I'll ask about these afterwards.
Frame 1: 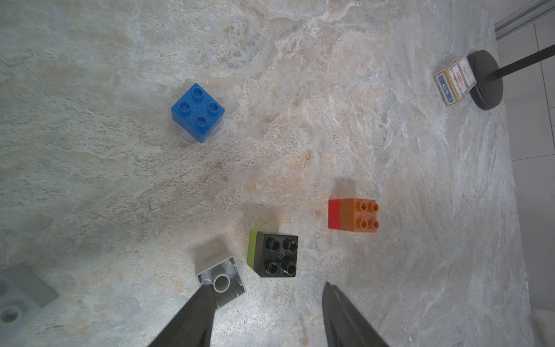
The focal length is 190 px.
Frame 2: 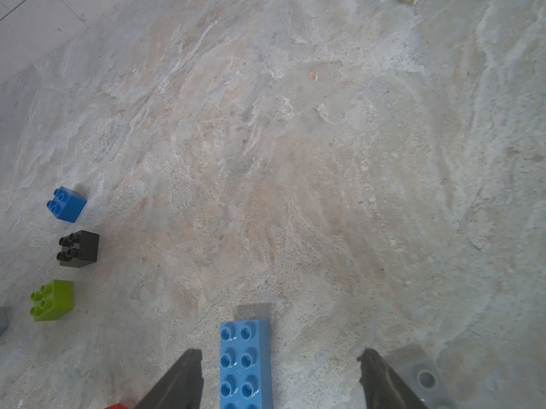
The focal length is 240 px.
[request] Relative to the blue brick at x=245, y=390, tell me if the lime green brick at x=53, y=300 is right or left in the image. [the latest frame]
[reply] left
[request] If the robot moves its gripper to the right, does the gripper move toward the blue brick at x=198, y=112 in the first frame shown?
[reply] Nope
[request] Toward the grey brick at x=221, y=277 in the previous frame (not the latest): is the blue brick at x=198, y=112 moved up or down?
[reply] down
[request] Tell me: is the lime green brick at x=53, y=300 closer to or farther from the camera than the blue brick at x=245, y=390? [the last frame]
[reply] farther
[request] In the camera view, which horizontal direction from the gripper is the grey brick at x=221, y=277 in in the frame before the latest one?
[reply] left
